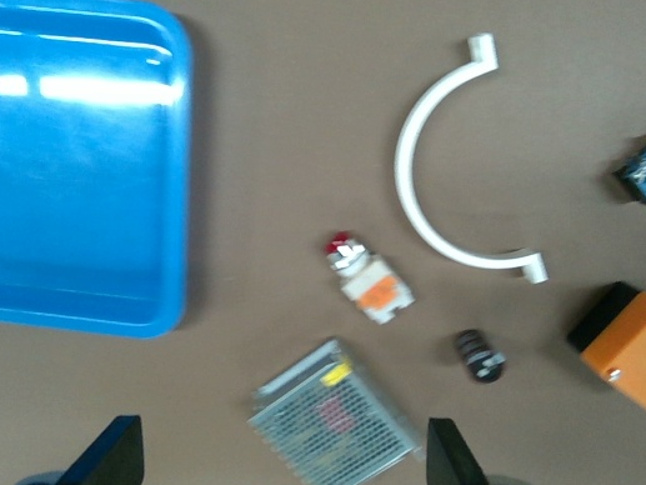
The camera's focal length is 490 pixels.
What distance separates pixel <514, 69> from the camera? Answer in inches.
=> 15 in
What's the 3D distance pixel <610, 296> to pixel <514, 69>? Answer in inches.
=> 8 in
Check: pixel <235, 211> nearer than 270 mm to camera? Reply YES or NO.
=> NO
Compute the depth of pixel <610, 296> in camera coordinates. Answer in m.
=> 0.41 m
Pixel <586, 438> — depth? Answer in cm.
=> 45 cm
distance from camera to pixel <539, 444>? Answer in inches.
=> 18 in
